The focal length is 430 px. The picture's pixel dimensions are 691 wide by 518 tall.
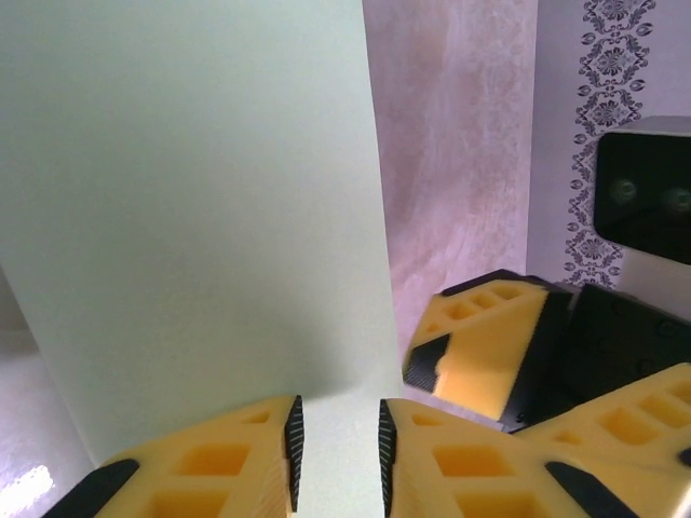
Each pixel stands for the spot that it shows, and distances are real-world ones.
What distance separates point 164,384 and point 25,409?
0.159ft

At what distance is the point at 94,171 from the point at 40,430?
0.074 m

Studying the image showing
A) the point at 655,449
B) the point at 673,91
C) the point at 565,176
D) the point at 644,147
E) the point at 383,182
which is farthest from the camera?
the point at 565,176

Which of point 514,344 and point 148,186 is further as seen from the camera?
point 514,344

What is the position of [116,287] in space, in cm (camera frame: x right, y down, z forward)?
(-3.8, 0.4, 7.2)

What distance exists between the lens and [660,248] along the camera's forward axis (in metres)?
0.145

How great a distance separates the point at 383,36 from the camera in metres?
0.209

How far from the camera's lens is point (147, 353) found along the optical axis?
0.249ft

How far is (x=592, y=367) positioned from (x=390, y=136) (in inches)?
5.64

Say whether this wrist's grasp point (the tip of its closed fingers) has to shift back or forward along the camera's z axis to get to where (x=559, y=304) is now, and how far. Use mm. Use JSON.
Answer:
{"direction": "forward", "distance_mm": 67}

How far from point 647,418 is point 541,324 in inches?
2.39

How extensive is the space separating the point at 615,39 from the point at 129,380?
0.630 m

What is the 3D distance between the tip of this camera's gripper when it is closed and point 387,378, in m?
0.017

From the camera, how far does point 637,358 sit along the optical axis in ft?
0.482

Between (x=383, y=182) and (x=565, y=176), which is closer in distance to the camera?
(x=383, y=182)

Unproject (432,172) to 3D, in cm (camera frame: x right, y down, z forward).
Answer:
(6.1, -5.9, 27.6)

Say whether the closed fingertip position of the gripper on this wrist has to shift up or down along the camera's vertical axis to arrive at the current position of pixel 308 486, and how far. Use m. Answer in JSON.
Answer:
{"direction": "down", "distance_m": 0.017}

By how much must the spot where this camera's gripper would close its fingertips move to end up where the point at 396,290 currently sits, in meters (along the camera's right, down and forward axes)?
(0.034, -0.018, 0.159)

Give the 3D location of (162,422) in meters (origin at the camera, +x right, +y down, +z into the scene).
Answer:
(-0.033, 0.030, 0.080)

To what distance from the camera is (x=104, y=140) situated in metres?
0.067

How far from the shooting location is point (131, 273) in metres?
0.072

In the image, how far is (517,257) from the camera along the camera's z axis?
51.5cm

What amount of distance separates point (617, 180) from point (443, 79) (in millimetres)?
156

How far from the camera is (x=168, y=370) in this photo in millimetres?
78

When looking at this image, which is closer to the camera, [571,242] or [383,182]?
[383,182]

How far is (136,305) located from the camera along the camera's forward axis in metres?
0.074

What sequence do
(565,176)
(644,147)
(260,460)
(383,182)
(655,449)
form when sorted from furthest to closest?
(565,176)
(383,182)
(644,147)
(655,449)
(260,460)
